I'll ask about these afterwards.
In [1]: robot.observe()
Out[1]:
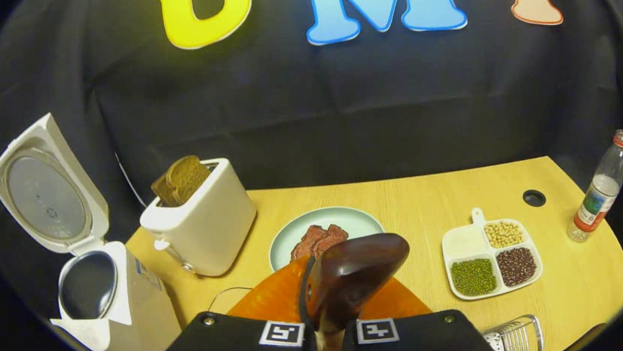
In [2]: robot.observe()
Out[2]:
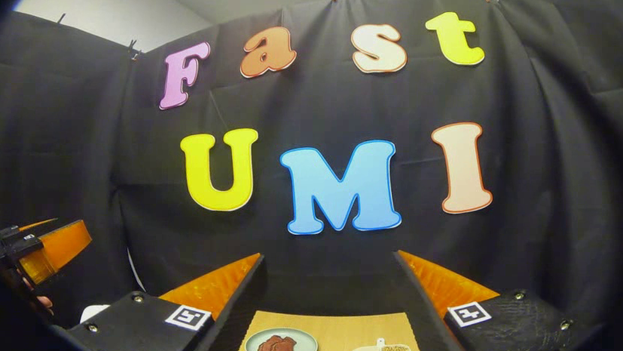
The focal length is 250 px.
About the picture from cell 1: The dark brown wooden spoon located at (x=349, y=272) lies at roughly 3 in from the camera.
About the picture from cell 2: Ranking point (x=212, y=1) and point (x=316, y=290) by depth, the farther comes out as point (x=212, y=1).
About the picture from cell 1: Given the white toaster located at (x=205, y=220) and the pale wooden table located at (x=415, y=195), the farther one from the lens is the pale wooden table.
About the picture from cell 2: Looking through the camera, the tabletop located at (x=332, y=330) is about 23 in away.
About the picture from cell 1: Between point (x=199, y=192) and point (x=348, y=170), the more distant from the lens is point (x=348, y=170).
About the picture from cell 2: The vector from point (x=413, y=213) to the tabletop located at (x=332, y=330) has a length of 18 in.
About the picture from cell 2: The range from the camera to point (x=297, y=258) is 28 in.
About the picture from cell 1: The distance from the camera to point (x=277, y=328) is 3 in.
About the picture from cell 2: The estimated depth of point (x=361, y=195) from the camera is 26 in.
